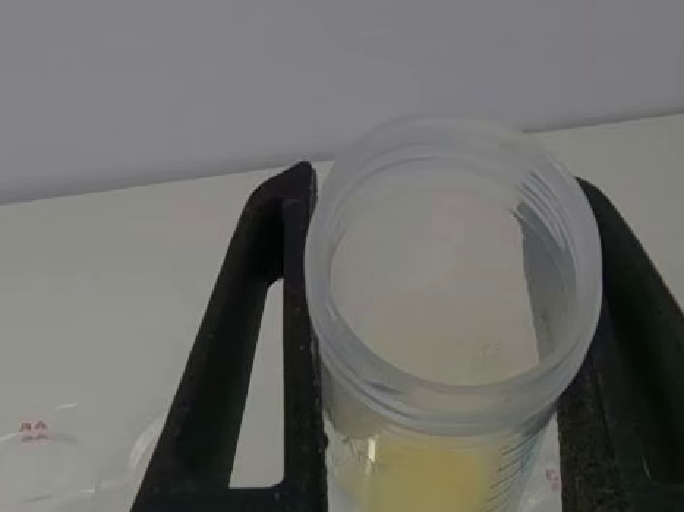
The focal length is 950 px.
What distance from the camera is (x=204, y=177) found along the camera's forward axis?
0.42 meters

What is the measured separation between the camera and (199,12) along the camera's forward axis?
36.9cm

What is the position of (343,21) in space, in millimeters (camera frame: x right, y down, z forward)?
(1, -96, 382)

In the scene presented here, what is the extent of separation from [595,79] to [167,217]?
0.20 metres

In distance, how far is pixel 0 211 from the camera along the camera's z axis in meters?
0.40

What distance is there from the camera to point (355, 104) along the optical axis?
40.9 centimetres

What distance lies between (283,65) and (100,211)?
0.10m

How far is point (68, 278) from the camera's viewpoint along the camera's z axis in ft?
1.19

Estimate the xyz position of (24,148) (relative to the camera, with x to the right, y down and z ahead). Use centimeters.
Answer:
(-13.2, -4.5, 39.1)

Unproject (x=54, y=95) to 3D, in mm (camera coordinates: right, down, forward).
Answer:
(-115, -65, 379)

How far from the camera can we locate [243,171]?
41.9 centimetres

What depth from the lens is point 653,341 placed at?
3.75 inches

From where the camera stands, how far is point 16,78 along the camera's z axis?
37.2cm

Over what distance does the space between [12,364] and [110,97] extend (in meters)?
0.12

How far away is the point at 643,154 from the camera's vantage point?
416 millimetres
